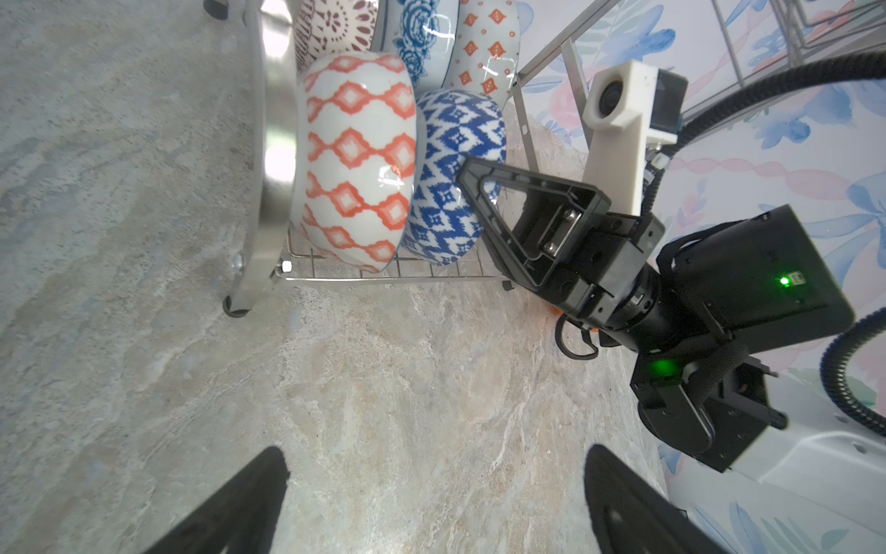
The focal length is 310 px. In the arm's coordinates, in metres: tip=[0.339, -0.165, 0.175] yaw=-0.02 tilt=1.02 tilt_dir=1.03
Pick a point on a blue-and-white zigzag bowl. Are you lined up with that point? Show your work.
Blue-and-white zigzag bowl: at (450, 186)
Going straight down, the gripper lands at: (288, 431)
Offset right in the image ≈ 0.033 m
Offset up in the image ≈ 0.125 m
Image right, in the arm's axes = (cos(yaw), sin(yaw)) = (cos(-0.02), sin(-0.02)) = (1.000, -0.020)
Image up, in the arm's axes = (-sin(yaw), cos(yaw)) = (0.020, 1.000)
Move = offset right × image right + offset up × image up = 0.033 × (1.000, -0.020) + 0.125 × (0.020, 1.000) = (0.036, 0.124) m
Goal = tip + move = (0.339, -0.165) + (0.036, 0.124) = (0.375, -0.041) m
Length of the move = √(0.036² + 0.124²) = 0.129 m
Lined up (within 0.02 m)? 0.129 ≥ 0.02, so no
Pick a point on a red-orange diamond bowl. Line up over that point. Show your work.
Red-orange diamond bowl: at (354, 158)
Going straight down, the gripper lands at: (288, 431)
Offset right in the image ≈ -0.027 m, ignoring height (the point only appears right of the landing spot because of the viewpoint)
Offset up in the image ≈ 0.107 m
Image right, in the arm's axes = (cos(yaw), sin(yaw)) = (cos(-0.02), sin(-0.02)) = (1.000, -0.020)
Image up, in the arm's axes = (-sin(yaw), cos(yaw)) = (0.020, 1.000)
Move = offset right × image right + offset up × image up = -0.027 × (1.000, -0.020) + 0.107 × (0.020, 1.000) = (-0.025, 0.108) m
Goal = tip + move = (0.339, -0.165) + (-0.025, 0.108) = (0.314, -0.057) m
Length of the move = √((-0.025)² + 0.108²) = 0.111 m
Lined up before moving (within 0.02 m)? 0.111 ≥ 0.02, so no
